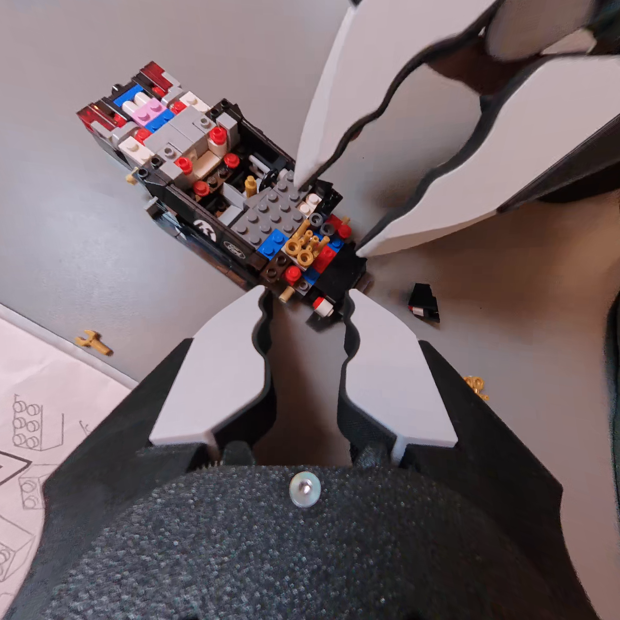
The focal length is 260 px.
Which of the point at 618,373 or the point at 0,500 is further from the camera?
the point at 618,373

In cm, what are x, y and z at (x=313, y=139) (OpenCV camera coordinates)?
(0.1, -6.5, 9.9)

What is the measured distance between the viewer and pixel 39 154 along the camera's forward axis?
13.2 centimetres

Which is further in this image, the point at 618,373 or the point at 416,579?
the point at 618,373

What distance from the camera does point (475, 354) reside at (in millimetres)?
173

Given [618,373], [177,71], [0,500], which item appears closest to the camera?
[0,500]

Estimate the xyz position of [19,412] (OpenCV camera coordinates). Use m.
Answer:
(-0.116, 0.041, 0.104)

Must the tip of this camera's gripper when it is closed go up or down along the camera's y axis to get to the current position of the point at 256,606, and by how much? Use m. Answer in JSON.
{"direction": "down", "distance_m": 0.051}

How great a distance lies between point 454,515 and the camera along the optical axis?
1.81 inches

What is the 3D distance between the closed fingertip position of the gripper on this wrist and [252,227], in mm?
44

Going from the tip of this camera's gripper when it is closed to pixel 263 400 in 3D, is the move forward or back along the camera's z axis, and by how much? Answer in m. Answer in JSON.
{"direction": "back", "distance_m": 0.073}

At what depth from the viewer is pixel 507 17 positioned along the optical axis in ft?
0.28

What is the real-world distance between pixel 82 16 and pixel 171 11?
0.05 meters

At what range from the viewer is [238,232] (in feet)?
0.41

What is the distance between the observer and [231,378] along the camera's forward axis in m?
0.08

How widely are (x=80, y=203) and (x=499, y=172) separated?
18.7 centimetres

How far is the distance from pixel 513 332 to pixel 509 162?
14.0cm

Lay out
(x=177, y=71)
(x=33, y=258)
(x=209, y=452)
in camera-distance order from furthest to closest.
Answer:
(x=177, y=71), (x=33, y=258), (x=209, y=452)

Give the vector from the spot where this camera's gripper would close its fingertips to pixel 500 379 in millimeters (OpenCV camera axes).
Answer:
(129, 56, 31)

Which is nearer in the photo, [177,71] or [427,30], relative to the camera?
[427,30]

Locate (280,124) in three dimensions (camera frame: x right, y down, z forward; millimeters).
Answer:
(-19, -121, 169)

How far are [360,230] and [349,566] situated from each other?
0.525 feet

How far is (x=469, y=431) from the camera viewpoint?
64mm

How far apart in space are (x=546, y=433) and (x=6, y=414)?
0.29m

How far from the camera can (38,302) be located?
0.12m

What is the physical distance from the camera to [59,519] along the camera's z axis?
0.05 m

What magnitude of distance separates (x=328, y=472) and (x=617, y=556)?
26.5 centimetres
